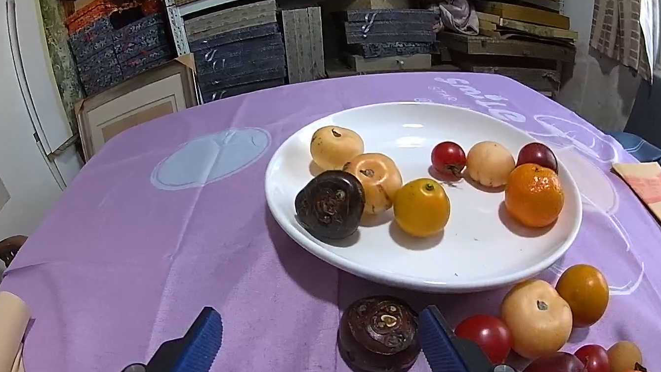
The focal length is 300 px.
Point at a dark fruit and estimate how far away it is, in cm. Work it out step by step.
Pixel: (329, 206)
Edges: (329, 170), (329, 239)
Size in pixels = 239 - 170 = 69 px
Real size ~ 4.4 cm
Depth = focal length * real size / size in pixels = 300 * 4.4 / 69 = 19.1 cm
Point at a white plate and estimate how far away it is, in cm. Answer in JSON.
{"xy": [482, 251], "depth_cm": 18.1}
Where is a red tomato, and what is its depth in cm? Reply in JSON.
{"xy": [488, 331], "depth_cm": 12.2}
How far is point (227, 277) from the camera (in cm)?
20.4
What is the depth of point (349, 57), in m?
1.189
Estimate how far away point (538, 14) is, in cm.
88.1
